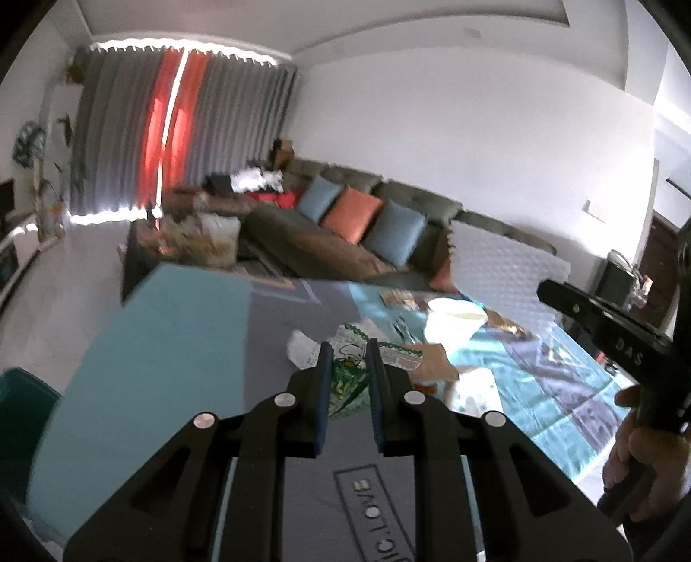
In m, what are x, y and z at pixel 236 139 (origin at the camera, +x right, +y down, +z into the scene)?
(-1.555, -1.983, 3.110)

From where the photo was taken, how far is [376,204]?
1862mm

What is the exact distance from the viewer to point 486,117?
1.534m

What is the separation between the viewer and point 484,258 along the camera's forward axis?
0.163 metres

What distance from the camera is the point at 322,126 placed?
114.19 inches

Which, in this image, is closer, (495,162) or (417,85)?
(495,162)

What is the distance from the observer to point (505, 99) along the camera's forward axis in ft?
4.522

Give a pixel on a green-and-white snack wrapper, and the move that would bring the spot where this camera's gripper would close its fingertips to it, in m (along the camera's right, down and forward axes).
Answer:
[346, 372], offset (-0.001, 0.006, -0.016)

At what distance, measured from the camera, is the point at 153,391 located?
169mm

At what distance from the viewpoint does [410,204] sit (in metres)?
1.848

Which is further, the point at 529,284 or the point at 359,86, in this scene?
the point at 359,86

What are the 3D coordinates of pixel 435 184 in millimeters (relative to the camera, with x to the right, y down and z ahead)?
(709, -773, 1958)

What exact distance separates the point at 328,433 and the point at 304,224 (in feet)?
6.442

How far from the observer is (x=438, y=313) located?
30.4cm

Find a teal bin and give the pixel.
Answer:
(22, 402)

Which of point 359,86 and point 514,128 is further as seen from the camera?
point 359,86

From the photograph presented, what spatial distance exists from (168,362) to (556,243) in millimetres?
1935

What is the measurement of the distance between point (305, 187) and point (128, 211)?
240.8cm

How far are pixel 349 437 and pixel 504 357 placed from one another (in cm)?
30.1
